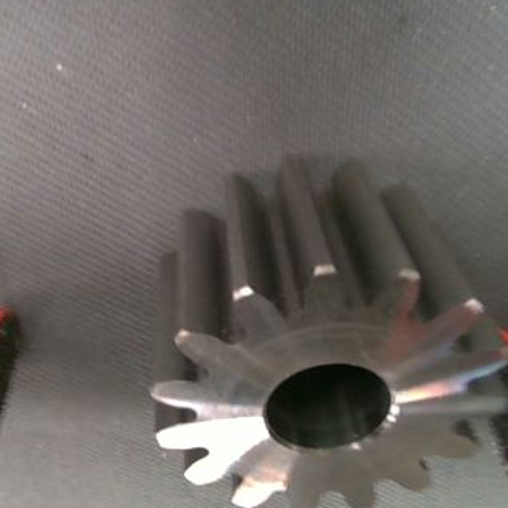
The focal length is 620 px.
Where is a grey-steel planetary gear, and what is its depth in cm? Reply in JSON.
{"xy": [329, 353], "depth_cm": 7.0}
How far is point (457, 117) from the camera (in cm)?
7.9
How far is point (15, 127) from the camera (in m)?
0.079
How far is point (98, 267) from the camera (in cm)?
9.1
